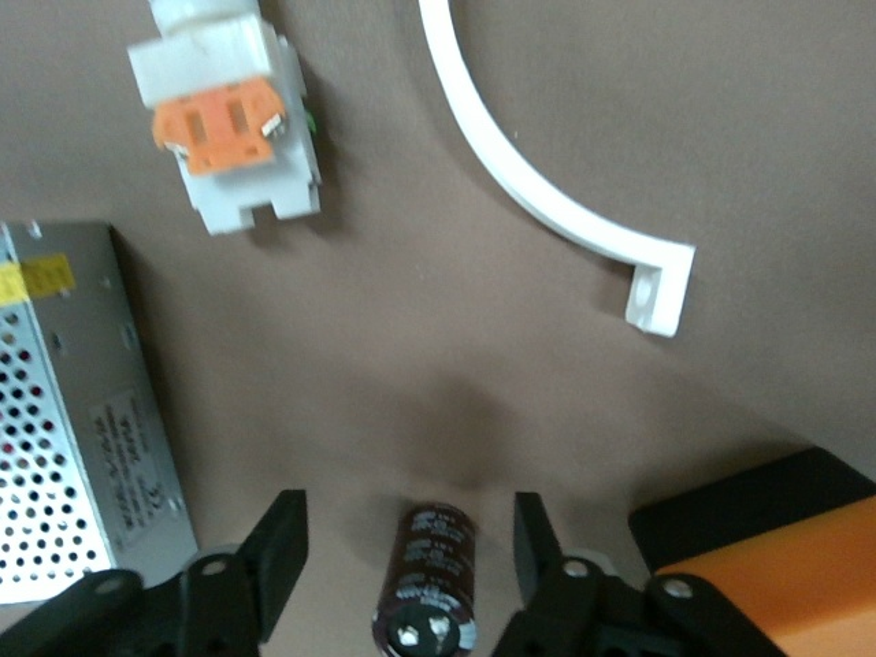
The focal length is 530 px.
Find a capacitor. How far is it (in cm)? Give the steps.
Pixel: (431, 589)
Edges: (386, 580), (474, 580)
Span in the image = 474 − 386 = 88 px
Real span ≈ 2.6 cm
Depth = focal length × real span / span in the image = 530 × 2.6 / 88 = 15.7 cm
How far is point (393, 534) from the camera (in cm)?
19.0
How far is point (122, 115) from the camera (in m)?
0.17
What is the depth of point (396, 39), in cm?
15.4
